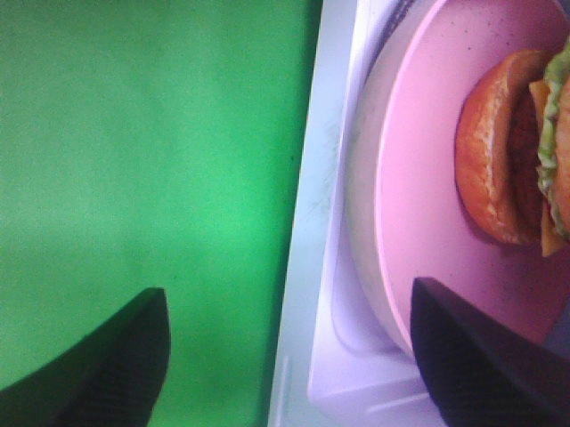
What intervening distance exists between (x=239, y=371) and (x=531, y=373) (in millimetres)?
194

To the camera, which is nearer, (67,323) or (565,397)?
(565,397)

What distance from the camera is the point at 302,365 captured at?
20.5cm

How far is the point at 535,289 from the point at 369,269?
15.4cm

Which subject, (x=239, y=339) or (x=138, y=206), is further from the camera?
(x=239, y=339)

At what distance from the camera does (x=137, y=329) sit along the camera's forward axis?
0.10 m

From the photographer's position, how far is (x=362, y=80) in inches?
7.59

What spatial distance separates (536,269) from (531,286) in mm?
11

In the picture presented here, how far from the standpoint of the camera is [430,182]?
0.736 feet

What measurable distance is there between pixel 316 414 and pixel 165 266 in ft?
0.32

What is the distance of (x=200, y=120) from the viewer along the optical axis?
0.22 meters

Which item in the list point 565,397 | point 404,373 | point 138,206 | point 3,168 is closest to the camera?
point 565,397

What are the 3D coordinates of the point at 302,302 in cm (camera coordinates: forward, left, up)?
(20.7, -0.8, -4.9)

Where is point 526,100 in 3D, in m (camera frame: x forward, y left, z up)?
(0.212, -0.114, 0.046)

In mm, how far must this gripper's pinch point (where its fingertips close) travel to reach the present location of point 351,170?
81

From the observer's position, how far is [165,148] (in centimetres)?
21.0

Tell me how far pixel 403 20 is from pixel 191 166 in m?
0.12

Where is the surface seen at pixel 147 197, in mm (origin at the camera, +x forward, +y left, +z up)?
(208, 64, 0)

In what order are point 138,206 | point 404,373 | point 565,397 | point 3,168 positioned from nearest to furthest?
1. point 565,397
2. point 3,168
3. point 138,206
4. point 404,373

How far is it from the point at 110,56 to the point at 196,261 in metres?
0.10

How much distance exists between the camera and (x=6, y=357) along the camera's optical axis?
0.600 feet

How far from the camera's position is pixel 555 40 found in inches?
9.67

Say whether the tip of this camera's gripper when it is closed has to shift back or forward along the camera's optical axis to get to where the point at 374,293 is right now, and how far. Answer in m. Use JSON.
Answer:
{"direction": "forward", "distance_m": 0.058}

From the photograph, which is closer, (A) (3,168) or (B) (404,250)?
(A) (3,168)

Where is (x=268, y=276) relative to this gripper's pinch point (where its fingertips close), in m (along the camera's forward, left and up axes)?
(0.127, 0.010, -0.013)

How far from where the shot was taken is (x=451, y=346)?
9.8 cm

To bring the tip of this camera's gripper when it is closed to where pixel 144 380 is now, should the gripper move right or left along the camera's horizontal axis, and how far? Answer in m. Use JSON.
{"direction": "left", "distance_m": 0.031}
